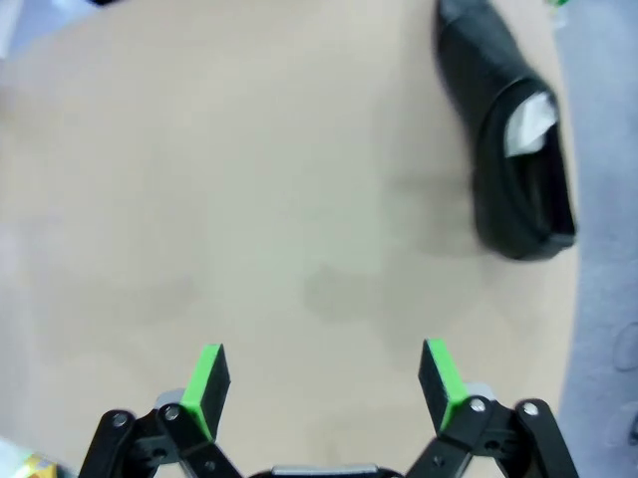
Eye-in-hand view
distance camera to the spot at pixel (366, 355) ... 0.317 metres
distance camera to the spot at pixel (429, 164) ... 0.305 metres
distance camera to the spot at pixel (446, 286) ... 0.310 metres
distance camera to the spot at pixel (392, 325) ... 0.314 metres
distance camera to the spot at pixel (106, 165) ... 0.322 metres
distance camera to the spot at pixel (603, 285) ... 1.140 metres
